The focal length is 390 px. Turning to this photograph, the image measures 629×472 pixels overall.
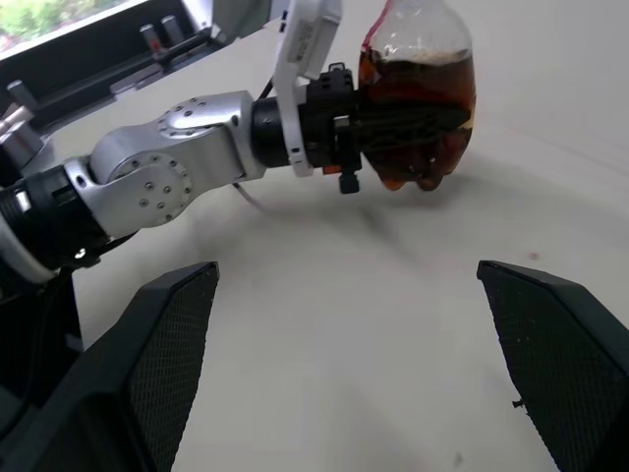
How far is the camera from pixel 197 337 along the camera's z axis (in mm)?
85

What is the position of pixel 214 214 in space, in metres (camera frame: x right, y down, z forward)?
(-0.095, -0.022, 0.386)

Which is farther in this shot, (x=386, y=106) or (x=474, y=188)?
(x=474, y=188)

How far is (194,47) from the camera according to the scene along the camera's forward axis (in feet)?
3.560

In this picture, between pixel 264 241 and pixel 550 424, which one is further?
pixel 264 241

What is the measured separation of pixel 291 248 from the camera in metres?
0.332

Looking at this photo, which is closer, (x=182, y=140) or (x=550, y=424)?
(x=550, y=424)

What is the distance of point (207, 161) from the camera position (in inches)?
10.78

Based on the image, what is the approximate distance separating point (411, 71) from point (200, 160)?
0.151m

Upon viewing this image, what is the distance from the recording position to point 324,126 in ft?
0.855

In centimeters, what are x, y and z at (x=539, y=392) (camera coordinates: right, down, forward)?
(4.6, 3.1, 7.7)

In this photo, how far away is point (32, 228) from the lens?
250 millimetres

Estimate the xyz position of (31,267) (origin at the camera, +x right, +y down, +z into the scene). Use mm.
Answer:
(-187, 21, 257)

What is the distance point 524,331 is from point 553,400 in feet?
0.048

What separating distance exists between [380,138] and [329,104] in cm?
4.1

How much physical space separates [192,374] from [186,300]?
1.6cm

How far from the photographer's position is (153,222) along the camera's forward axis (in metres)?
0.281

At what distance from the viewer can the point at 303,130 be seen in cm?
26.2

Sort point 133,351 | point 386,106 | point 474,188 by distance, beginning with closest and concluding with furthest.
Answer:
point 133,351, point 386,106, point 474,188

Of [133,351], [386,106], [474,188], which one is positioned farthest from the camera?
[474,188]

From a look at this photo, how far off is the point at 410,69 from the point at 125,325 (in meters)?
0.224

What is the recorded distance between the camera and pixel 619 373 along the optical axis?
5.7 centimetres

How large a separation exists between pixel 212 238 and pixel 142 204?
101 mm
